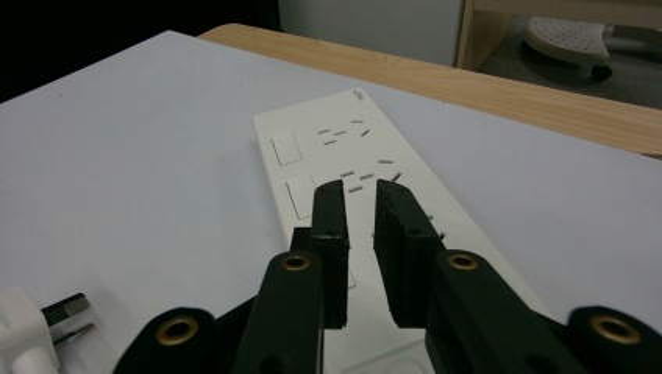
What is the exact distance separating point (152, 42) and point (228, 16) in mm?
730

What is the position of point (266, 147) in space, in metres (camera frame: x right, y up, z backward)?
(-0.040, 0.025, -0.214)

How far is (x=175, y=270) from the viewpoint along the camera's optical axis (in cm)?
18.6

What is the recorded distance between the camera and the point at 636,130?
0.252 metres

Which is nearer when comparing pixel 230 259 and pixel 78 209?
pixel 230 259

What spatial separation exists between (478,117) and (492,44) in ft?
5.031

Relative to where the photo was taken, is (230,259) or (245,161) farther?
(245,161)

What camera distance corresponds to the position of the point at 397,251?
81mm

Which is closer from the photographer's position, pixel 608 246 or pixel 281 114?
pixel 608 246

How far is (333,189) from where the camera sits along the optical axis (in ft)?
0.325

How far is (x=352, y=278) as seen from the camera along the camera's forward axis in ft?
0.463

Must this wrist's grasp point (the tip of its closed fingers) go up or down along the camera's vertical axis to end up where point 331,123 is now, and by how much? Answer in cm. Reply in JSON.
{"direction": "up", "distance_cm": 4.8}

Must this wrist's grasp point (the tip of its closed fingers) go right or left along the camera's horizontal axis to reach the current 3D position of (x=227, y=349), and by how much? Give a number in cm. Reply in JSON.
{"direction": "left", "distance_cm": 2.8}

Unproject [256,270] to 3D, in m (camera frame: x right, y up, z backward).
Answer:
(-0.039, -0.044, -0.180)

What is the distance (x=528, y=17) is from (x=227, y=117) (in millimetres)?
1815

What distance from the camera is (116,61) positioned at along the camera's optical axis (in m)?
0.414

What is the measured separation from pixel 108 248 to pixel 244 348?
0.196 m

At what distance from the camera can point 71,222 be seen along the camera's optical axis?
0.222 meters

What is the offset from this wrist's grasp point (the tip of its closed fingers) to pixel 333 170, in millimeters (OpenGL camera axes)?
(-7, 16, -78)

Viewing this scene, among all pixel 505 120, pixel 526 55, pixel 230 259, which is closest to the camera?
pixel 230 259

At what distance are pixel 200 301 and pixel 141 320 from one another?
3.0cm

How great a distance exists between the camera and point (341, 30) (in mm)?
1479

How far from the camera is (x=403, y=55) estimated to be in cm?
139.5

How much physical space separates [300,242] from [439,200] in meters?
0.102

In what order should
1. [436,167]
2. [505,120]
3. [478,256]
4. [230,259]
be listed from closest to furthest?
[478,256]
[230,259]
[436,167]
[505,120]

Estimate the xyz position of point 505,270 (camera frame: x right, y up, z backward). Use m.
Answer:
(0.071, -0.034, -0.136)

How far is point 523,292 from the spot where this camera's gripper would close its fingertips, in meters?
0.064
